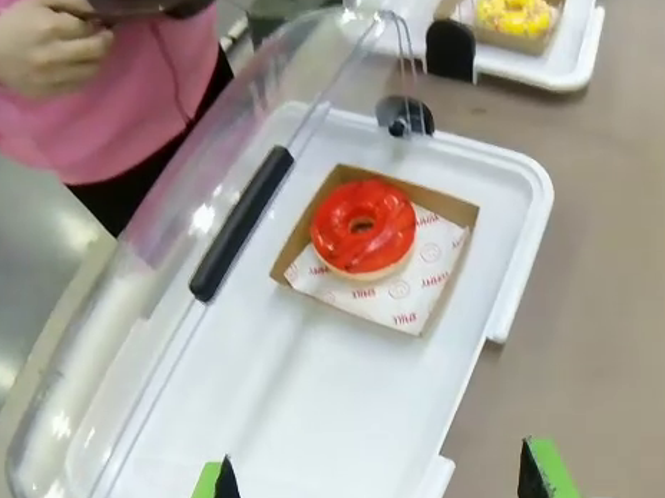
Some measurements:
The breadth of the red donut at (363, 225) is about 3.6 inches.
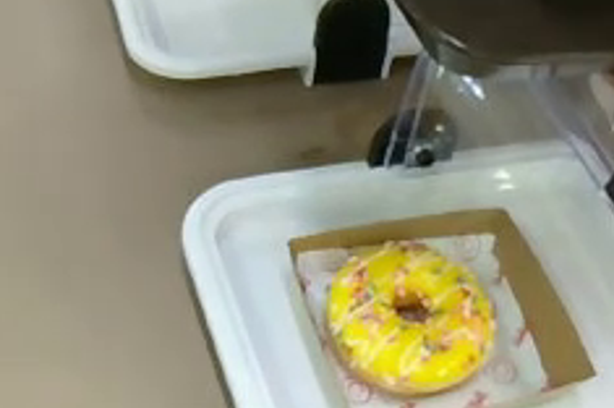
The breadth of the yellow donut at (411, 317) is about 3.6 inches.
